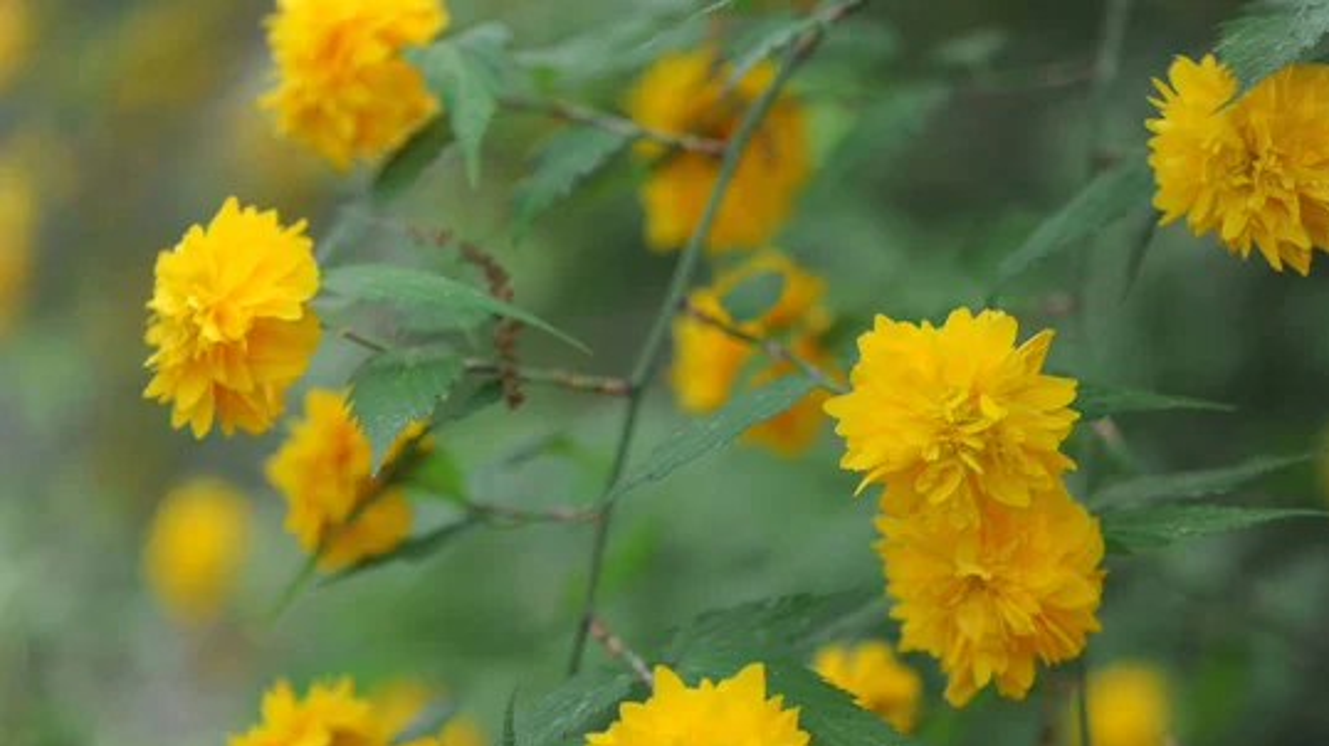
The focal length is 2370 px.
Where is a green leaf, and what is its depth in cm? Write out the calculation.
Location: (428, 297)
Opposite edges: (324, 272), (586, 349)
Span in pixels = sqrt((586 - 324)**2 + (349 - 272)**2) = 273 px
Actual span ~ 4.9 cm
Depth = focal length * actual span / span in pixels = 2370 * 4.9 / 273 = 42.5 cm
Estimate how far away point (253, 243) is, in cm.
42.4
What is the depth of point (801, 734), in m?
0.386
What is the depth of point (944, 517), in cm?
40.5
